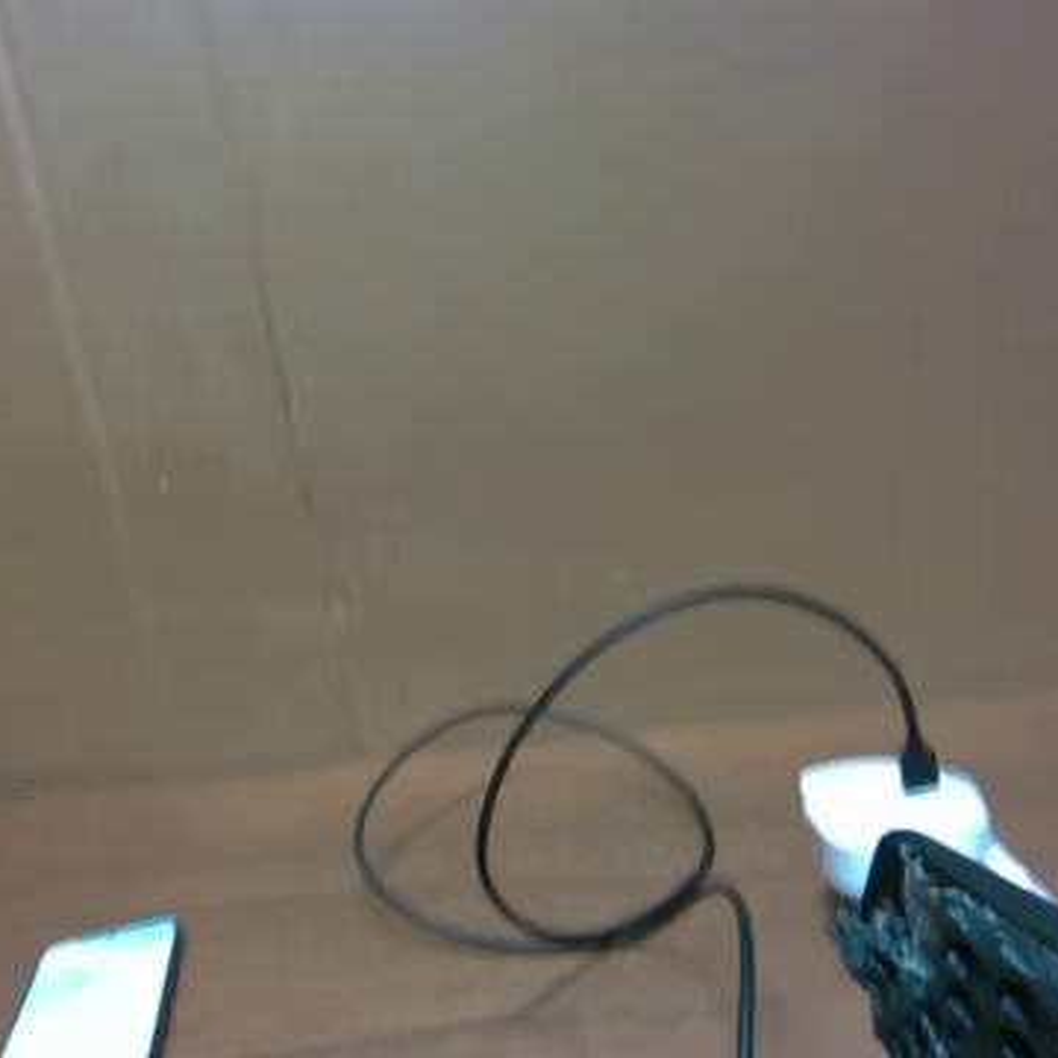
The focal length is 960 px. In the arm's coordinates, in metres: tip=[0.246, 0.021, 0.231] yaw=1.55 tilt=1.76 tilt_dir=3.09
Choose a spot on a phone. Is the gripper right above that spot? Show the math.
Phone: at (95, 1012)
Going straight down, the gripper lands: below the picture
Gap right in the picture ≈ -0.199 m
Gap up in the picture ≈ 0.296 m
Picture right, in the arm's axes = (cos(yaw), sin(yaw)) = (cos(1.55), sin(1.55)) = (0.021, 1.000)
Picture up, in the arm's axes = (-sin(yaw), cos(yaw)) = (-1.000, 0.021)
Move = gap right × picture right + gap up × picture up = -0.199 × (0.021, 1.000) + 0.296 × (-1.000, 0.021) = (-0.300, -0.193) m
Target = tip + move = (0.246, 0.021) + (-0.300, -0.193) = (-0.054, -0.172) m
Distance to move = √((-0.300)² + (-0.193)²) = 0.357 m
Lined up (within 0.02 m)? 0.357 ≥ 0.02, so no
